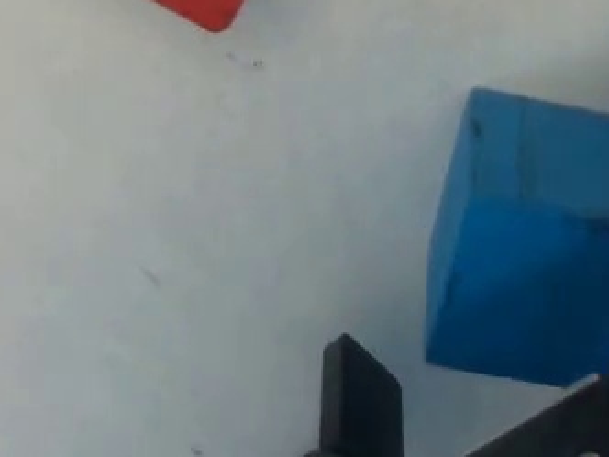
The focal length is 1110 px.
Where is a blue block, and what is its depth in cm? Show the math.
Location: (560, 232)
Opposite edges: (531, 381), (584, 111)
Span in pixels = sqrt((584 - 531)^2 + (381 - 111)^2) = 275 px
Real span: about 6.7 cm
Depth = focal length * real span / span in pixels = 1110 * 6.7 / 275 = 27.0 cm
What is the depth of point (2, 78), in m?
0.28
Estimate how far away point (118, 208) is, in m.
0.30
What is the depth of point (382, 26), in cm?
26.6
